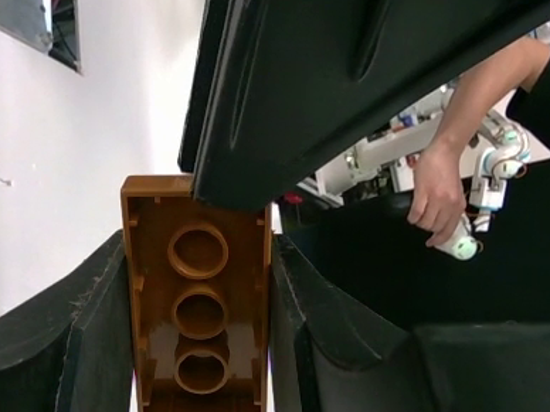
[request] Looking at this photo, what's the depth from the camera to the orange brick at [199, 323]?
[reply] roughly 13.3 cm
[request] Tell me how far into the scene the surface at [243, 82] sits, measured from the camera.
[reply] roughly 9.8 cm
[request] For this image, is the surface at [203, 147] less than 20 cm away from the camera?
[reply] yes
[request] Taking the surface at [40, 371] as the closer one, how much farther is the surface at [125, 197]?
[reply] roughly 4.9 cm
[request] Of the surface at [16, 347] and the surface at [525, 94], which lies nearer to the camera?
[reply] the surface at [16, 347]
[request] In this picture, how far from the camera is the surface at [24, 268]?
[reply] roughly 38.3 cm
